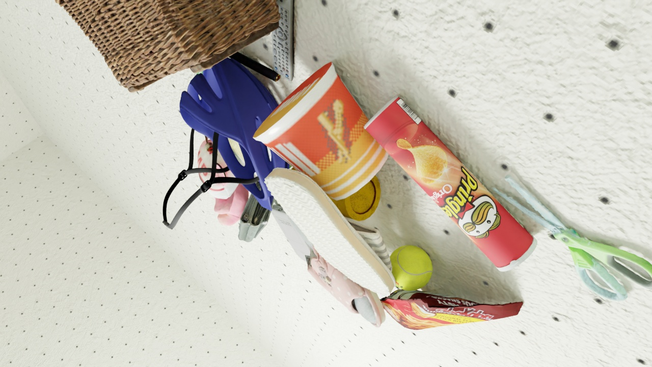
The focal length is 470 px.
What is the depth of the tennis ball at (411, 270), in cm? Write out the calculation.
Edge pixels: (411, 245), (411, 290)
Actual size across the line of sight: about 6.6 cm
Apparent size = 290 - 245 = 45 px
Depth = focal length * actual size / apparent size = 470 * 6.6 / 45 = 68.9 cm
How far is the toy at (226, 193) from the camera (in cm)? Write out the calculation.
Edge pixels: (204, 141), (239, 220)
Actual size across the line of sight: about 17.4 cm
Apparent size = sqrt((239 - 204)^2 + (220 - 141)^2) = 86 px
Depth = focal length * actual size / apparent size = 470 * 17.4 / 86 = 95.1 cm
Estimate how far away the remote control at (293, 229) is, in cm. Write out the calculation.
Edge pixels: (273, 203), (309, 258)
Actual size across the line of sight: about 13.8 cm
Apparent size = sqrt((309 - 273)^2 + (258 - 203)^2) = 66 px
Depth = focal length * actual size / apparent size = 470 * 13.8 / 66 = 98.3 cm
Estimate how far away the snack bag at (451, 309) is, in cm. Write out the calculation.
Edge pixels: (381, 300), (517, 314)
Actual size across the line of sight: about 19.7 cm
Apparent size = sqrt((517 - 381)^2 + (314 - 300)^2) = 137 px
Depth = focal length * actual size / apparent size = 470 * 19.7 / 137 = 67.6 cm
